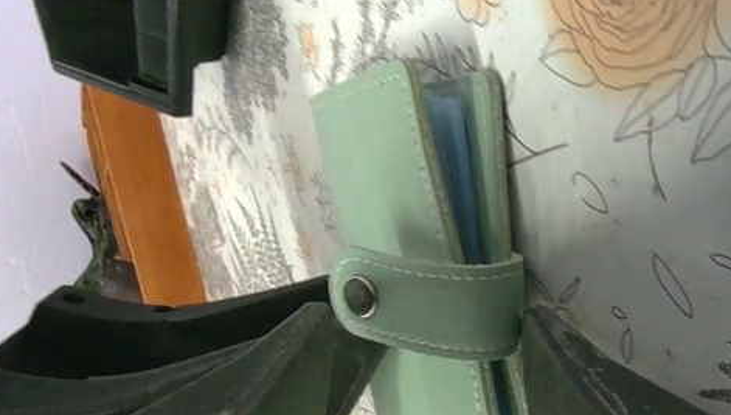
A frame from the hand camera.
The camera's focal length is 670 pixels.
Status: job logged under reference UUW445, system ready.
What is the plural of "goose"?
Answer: The plural of "goose" is "geese".
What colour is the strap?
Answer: The strap is light green.
Which of the spot at pixel x=118, y=165 or the spot at pixel x=581, y=38 is the shorter distance from the camera?
Answer: the spot at pixel x=581, y=38
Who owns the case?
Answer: I can't tell from the photo who owns the case.
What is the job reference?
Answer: UUW445
What's the distance to the strap at x=433, y=302 from the camera position, in centimetres?
Answer: 14.6cm
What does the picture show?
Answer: A light green stitched case with a snap strap sits between dark gripper fingers above a floral-patterned surface.
